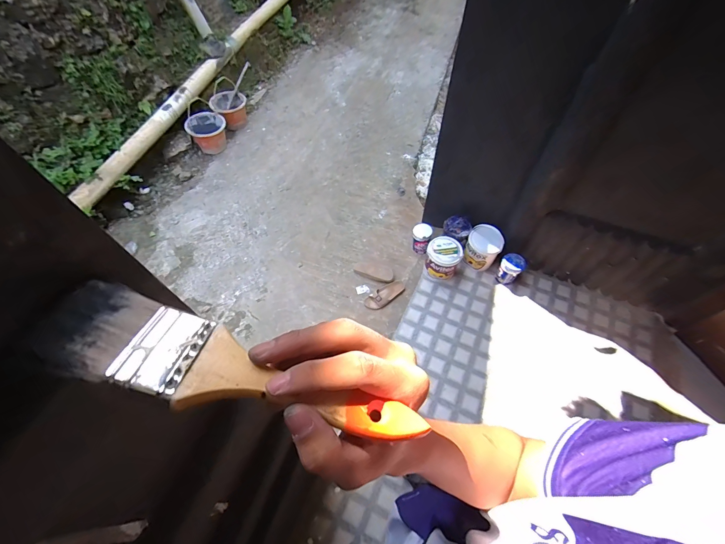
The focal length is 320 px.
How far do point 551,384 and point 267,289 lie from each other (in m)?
1.596

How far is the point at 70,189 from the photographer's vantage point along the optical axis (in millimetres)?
1927

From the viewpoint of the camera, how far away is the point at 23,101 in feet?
5.888

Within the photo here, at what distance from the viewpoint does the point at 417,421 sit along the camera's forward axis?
0.573 ft

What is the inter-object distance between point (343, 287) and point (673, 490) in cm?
171.9

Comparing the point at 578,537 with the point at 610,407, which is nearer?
the point at 578,537

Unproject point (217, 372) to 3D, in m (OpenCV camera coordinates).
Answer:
(-0.075, 0.052, 0.167)

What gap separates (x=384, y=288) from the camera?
1.855m

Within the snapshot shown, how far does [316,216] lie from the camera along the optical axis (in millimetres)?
2220

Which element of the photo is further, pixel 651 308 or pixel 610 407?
pixel 651 308

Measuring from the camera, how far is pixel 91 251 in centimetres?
21.9

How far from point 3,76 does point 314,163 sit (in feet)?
5.701

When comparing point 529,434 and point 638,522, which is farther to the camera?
point 529,434

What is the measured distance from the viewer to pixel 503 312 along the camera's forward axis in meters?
1.818

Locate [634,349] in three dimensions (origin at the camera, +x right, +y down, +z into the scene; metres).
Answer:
(1.461, 0.416, 1.740)

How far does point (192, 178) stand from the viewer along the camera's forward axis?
7.985 feet

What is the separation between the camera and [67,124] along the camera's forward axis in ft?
6.527

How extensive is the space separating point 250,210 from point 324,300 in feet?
2.880

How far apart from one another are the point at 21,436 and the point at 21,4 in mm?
2604

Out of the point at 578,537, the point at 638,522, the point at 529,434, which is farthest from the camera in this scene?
the point at 529,434

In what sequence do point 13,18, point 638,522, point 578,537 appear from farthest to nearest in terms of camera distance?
point 13,18, point 578,537, point 638,522

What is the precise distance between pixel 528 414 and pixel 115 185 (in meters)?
2.721

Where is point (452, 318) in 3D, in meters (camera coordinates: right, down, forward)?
(0.490, 0.256, 1.766)
